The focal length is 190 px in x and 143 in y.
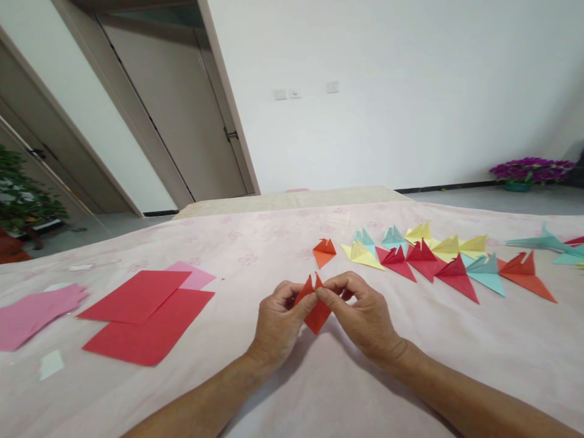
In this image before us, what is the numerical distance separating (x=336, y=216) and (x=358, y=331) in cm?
49.7

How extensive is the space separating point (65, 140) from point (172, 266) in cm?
230.1

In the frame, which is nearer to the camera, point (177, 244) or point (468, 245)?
point (468, 245)

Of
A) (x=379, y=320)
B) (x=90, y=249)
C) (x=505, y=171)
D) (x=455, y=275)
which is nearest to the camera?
(x=379, y=320)

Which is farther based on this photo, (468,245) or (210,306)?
(468,245)

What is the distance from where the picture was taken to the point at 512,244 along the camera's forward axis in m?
0.440

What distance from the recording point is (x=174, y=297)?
399mm

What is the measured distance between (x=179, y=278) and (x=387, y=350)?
440 millimetres

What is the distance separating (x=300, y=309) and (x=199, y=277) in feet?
0.983

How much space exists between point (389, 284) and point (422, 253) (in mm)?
122

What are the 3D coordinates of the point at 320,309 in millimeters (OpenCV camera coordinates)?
(42, 179, 287)

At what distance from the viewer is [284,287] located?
0.898 feet

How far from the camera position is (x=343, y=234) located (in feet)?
1.834

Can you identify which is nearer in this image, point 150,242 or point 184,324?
point 184,324

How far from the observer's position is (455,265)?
0.357m

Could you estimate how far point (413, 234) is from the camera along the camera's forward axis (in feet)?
1.597

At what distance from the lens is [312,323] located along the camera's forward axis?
0.946 ft

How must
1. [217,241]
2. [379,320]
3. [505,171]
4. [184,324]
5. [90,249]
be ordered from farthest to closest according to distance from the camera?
[505,171]
[90,249]
[217,241]
[184,324]
[379,320]

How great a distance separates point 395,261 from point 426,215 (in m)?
0.333

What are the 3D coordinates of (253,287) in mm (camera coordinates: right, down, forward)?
(-80, 188, 397)

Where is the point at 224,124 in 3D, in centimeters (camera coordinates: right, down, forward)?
(-69.7, -130.0, 194.0)

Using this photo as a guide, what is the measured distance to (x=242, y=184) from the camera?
2.276 m

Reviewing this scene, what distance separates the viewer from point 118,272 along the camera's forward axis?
50.1 centimetres
